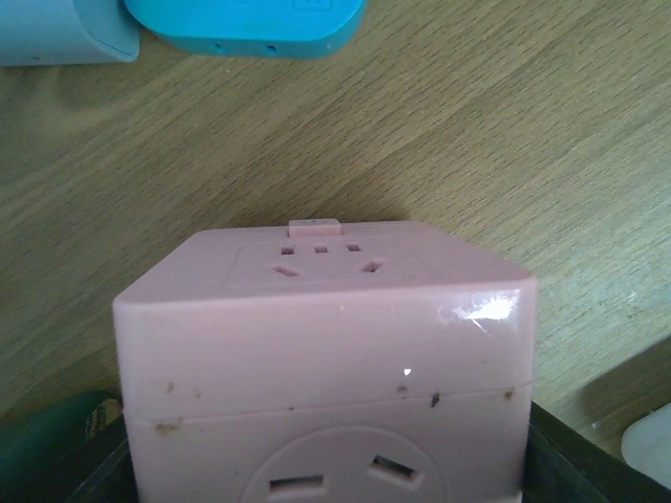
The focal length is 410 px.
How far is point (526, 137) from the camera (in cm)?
10.8
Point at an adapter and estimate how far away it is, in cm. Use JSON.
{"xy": [310, 361], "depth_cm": 5.5}
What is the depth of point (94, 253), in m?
0.118
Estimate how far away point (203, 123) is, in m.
0.109
